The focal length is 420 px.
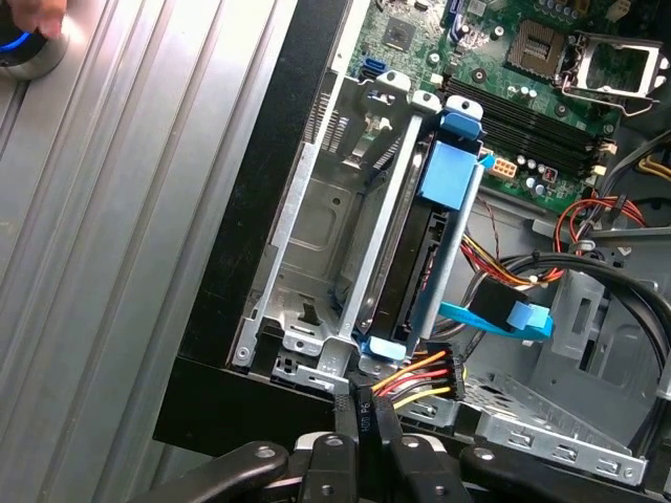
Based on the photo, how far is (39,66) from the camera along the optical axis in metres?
0.31

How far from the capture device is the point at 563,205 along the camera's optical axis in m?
0.34

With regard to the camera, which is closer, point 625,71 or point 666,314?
point 666,314

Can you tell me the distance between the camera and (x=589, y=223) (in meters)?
0.33

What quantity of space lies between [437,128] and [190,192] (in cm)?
21.6

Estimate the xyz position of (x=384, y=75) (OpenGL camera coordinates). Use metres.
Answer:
(0.021, 0.079, -0.181)

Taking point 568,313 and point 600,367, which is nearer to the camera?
point 568,313

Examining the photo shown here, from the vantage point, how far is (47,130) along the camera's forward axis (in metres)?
0.32

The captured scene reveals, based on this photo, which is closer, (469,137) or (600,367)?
(469,137)

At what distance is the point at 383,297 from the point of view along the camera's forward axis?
19.0 cm

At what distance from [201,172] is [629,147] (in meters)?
0.36

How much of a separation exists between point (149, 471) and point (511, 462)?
12.75 inches

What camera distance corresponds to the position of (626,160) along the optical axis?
1.108 feet

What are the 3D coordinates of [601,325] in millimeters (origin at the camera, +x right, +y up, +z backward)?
(228, -59, -352)

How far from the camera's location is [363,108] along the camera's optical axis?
21.1 cm

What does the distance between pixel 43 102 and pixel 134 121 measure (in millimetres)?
69

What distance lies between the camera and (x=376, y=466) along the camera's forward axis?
0.12m
